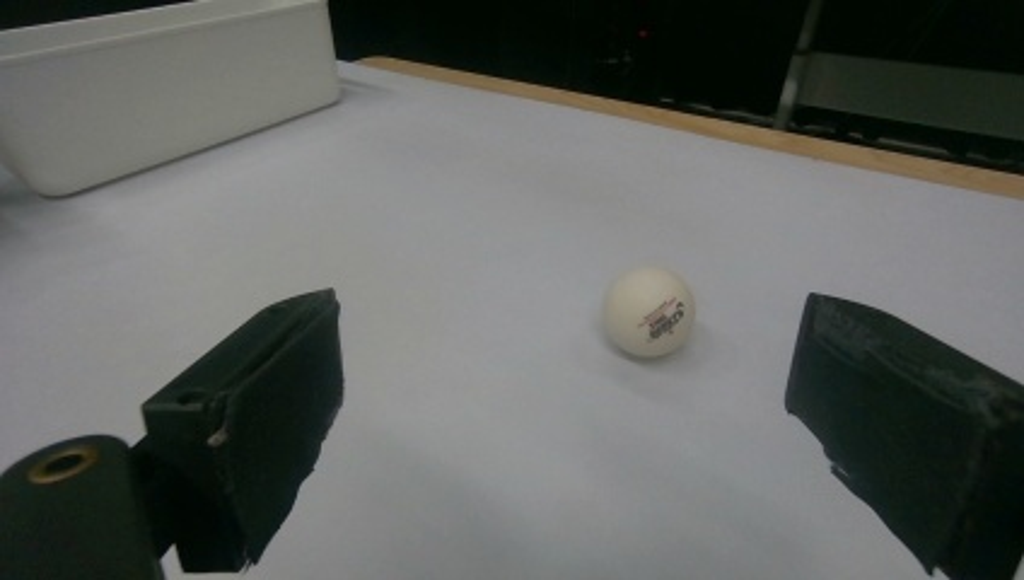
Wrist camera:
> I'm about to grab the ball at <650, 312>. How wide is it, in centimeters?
Measured across, the ball at <650, 312> comes to 3.8 centimeters.
